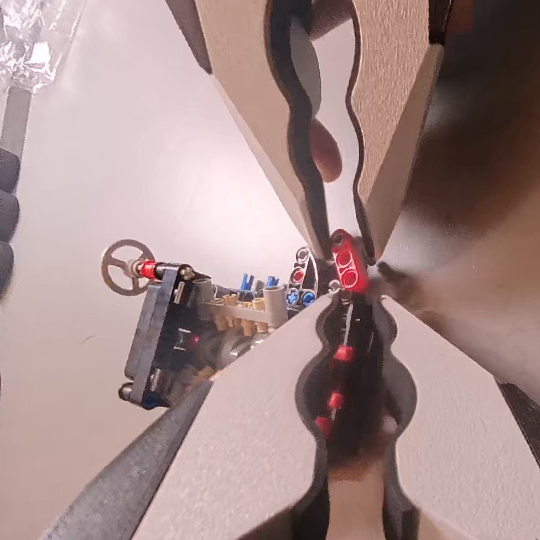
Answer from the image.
nearer the camera, the spot at (210, 260) or the lego assembly at (195, 327): lego assembly at (195, 327)
proximity winner the spot at (430, 378) vs the spot at (117, 430): spot at (430, 378)
the spot at (208, 297)/the spot at (315, 471) farther from lens: spot at (208, 297)
the spot at (537, 509) distance from lens (millimeters): 57
